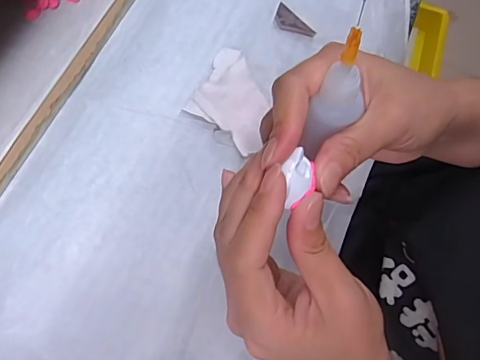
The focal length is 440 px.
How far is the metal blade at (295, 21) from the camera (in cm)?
36.5
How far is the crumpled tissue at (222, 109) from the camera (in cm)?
33.5
